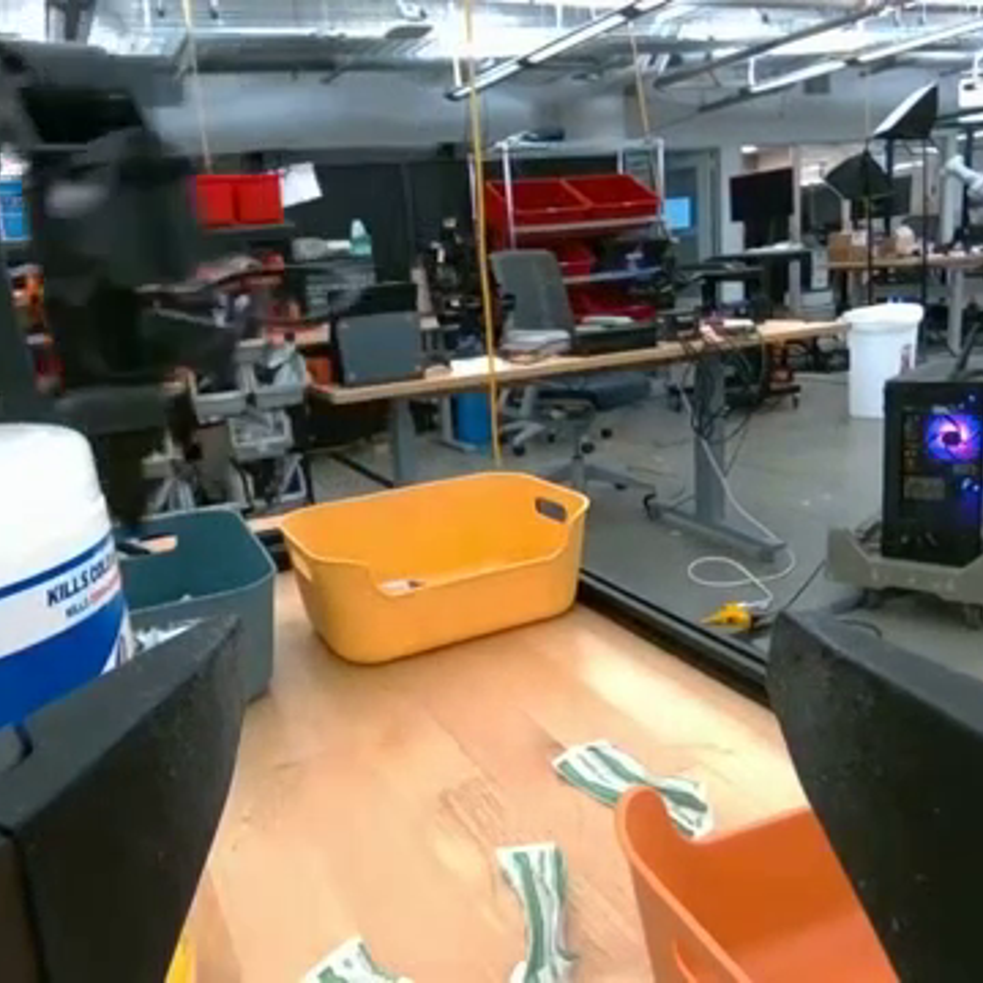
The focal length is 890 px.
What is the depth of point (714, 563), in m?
2.882
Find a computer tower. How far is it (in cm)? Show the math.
Position in the image: (951, 413)
Edges: (949, 563), (956, 375)
Span in pixels = sqrt((956 - 949)^2 + (563 - 375)^2) = 188 px
True span ≈ 50.7 cm
Distance from the camera = focal length * true span / span in pixels = 890 * 50.7 / 188 = 240.0 cm
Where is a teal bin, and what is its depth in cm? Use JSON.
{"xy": [200, 574], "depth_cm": 68.0}
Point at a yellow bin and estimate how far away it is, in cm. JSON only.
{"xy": [498, 533], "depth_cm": 70.7}
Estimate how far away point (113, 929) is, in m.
0.072
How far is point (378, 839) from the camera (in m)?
0.404
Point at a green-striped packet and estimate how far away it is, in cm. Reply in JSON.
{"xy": [593, 765], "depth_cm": 44.0}
